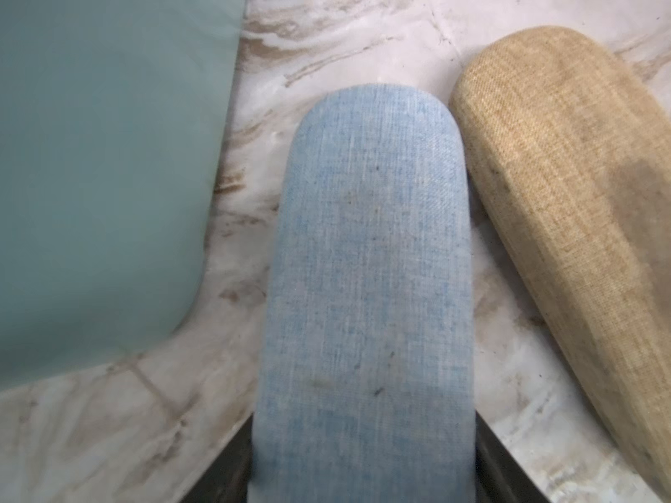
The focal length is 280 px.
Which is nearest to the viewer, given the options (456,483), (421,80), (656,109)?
(456,483)

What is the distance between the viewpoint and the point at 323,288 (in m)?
0.08

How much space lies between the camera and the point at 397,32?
13.0 centimetres

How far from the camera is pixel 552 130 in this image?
0.08m

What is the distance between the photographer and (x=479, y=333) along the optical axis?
3.96 inches

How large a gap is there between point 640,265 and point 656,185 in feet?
0.08

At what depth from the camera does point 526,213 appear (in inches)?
3.23

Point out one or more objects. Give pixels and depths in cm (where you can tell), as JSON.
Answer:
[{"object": "tan case", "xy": [589, 217], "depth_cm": 7.6}, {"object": "light blue case", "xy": [363, 261], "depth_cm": 7.7}, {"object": "teal tub", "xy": [66, 175]}]

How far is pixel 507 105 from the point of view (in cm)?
8.6

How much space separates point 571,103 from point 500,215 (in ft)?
0.12

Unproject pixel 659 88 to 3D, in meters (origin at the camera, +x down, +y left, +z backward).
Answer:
(-0.069, -0.147, -0.120)

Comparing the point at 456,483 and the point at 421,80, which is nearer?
the point at 456,483

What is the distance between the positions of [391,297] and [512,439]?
7.1cm

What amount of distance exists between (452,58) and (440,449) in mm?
142

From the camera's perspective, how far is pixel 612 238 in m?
0.07

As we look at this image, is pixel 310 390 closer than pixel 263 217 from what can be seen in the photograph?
Yes

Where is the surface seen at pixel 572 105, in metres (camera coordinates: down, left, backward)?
(-0.042, -0.073, -0.083)

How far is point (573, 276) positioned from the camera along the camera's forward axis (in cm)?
7.6
